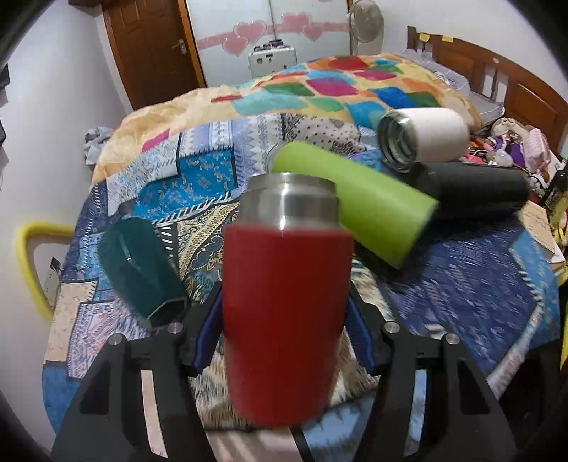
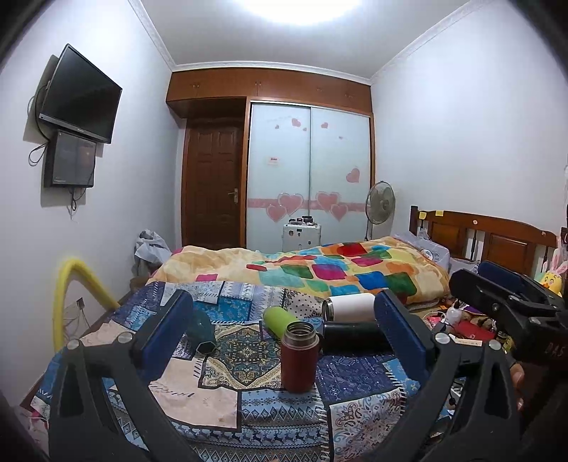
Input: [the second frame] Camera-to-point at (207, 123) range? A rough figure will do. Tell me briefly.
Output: About 270 centimetres.
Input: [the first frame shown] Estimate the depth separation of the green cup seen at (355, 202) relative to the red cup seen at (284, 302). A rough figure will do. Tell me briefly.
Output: It's 8 centimetres deeper.
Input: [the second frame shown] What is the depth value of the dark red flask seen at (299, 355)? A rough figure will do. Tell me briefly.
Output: That's 28 centimetres.
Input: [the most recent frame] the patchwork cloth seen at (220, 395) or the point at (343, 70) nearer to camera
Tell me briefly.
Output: The patchwork cloth seen at (220, 395) is nearer.
